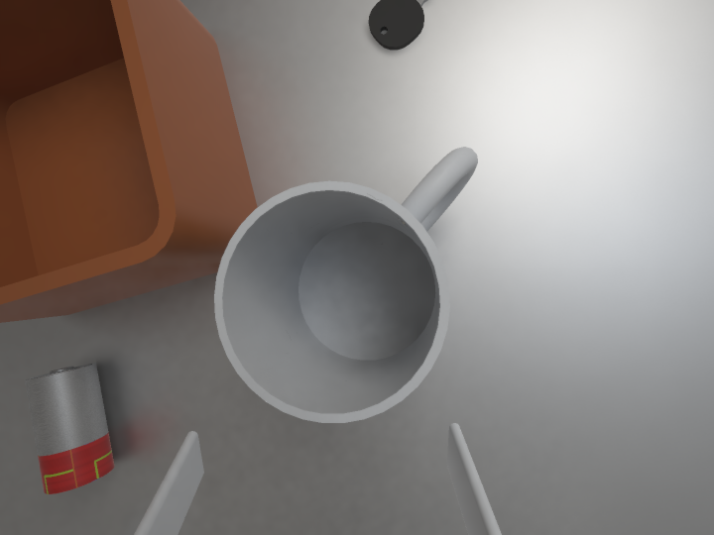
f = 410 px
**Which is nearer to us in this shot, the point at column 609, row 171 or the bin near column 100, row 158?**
The point at column 609, row 171, it seems.

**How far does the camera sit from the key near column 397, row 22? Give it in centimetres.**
Roughly 21.5 centimetres.

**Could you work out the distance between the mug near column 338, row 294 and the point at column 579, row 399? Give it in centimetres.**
Estimated: 13.0 centimetres.

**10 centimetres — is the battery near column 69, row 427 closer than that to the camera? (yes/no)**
no

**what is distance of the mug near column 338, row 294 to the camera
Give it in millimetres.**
The mug near column 338, row 294 sits about 217 millimetres away.

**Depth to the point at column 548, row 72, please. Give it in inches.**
8.1 inches.

